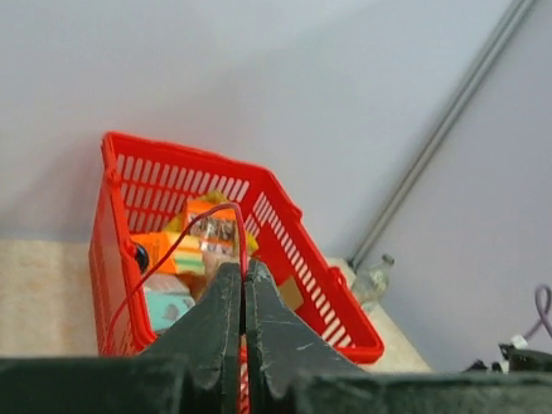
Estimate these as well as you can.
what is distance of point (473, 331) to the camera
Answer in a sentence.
The depth is 106.8 cm.
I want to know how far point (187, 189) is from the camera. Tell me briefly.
Depth: 88.5 cm.
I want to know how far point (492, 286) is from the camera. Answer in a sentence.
It's about 104.9 cm away.
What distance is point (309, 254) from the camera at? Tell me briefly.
Around 76.4 cm.
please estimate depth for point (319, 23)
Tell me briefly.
Roughly 87.8 cm from the viewpoint.
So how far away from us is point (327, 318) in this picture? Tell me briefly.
72.3 cm from the camera.
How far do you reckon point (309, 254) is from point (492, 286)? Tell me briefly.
~49.7 cm
